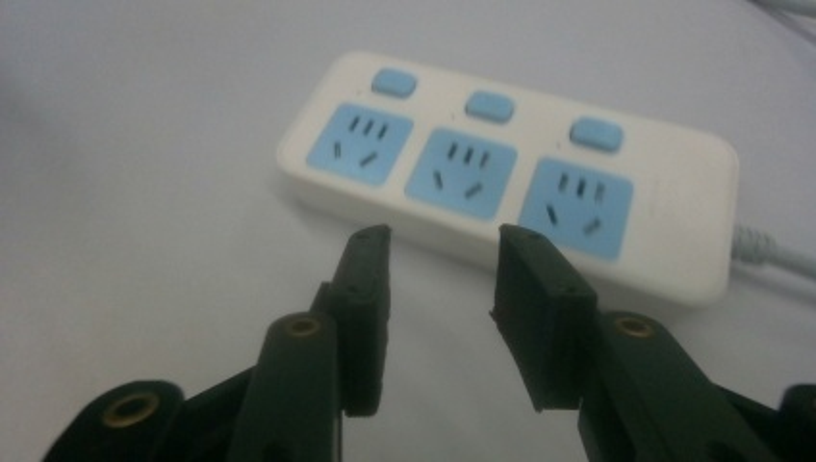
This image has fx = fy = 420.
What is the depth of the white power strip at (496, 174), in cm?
15.5
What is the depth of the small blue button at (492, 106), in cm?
17.0
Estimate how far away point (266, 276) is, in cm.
17.6
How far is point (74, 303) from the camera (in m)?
0.177
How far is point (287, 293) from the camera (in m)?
0.172
